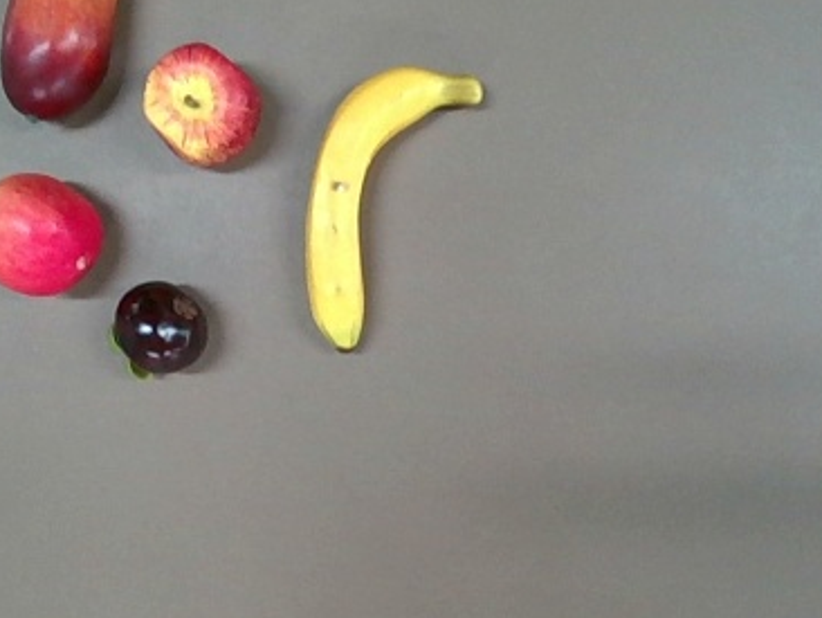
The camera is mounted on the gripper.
What would you say the width of the apple at (201, 106) is?
about 70mm

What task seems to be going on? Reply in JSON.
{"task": "picking or sorting fruit on a flat surface"}

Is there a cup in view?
No, there is no cup in view.

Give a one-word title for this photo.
Fruit

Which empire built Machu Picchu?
The Inca Empire

